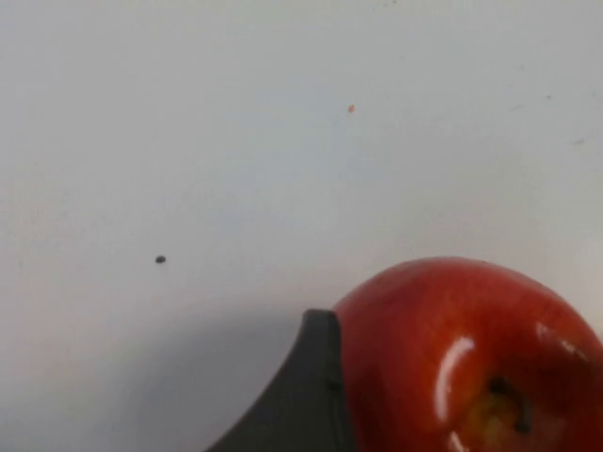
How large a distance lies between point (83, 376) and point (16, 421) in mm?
22

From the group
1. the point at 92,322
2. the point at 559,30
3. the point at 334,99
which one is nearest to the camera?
the point at 92,322

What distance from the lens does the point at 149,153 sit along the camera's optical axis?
211mm

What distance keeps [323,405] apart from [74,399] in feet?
0.416

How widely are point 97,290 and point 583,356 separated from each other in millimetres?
143

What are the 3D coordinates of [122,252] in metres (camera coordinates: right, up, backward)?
(-0.059, -0.005, -0.195)

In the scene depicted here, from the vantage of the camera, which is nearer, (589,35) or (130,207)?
(130,207)

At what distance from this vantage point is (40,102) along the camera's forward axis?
211 millimetres

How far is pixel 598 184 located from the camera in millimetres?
246

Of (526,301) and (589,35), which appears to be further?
(589,35)

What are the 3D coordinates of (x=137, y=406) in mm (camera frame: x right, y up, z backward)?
(-50, -52, -177)

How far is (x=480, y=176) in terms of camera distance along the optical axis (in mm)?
237

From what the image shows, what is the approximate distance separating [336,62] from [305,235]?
0.084 metres

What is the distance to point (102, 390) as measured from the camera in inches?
6.98

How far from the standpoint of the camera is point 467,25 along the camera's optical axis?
268 millimetres

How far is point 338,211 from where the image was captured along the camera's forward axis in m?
0.218

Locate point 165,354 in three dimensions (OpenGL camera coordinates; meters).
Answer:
(-0.043, -0.037, -0.184)

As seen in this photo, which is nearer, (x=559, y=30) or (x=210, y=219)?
(x=210, y=219)

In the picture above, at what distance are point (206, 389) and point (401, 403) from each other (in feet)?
0.293

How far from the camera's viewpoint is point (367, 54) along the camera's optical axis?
25.1 cm

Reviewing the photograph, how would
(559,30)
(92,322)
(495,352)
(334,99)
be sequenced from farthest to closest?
1. (559,30)
2. (334,99)
3. (92,322)
4. (495,352)

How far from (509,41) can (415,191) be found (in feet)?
0.324

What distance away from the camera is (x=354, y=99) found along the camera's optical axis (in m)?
0.240
